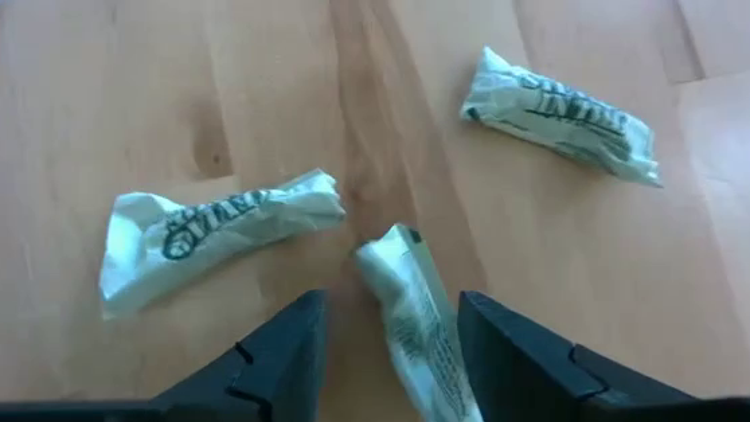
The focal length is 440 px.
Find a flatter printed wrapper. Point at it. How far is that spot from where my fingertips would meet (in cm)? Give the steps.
Where the fingertips would meet: pixel (400, 315), depth ~ 10.9 cm
Flatter printed wrapper: pixel (171, 239), depth ~ 9.5 cm
Ahead = object depth - fingertip depth = 9.5 - 10.9 = -1.4 cm
Right of the fingertips ~ -5.1 cm
Down from the fingertips ~ -1.9 cm
Straight-line distance = sqrt(ahead**2 + right**2 + down**2) = sqrt((-1.4)**2 + (-5.1)**2 + (-1.9)**2) = 5.6 cm
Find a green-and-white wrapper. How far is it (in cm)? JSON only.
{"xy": [393, 260], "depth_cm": 10.4}
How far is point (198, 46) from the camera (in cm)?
11.3
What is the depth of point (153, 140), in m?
0.109
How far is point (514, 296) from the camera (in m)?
0.117
